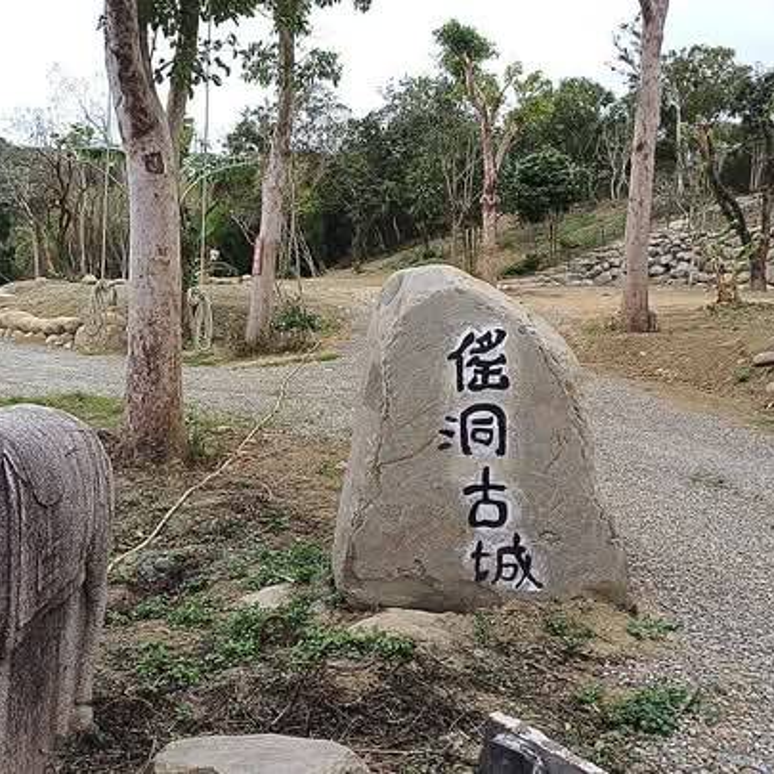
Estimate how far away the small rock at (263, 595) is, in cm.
488.3
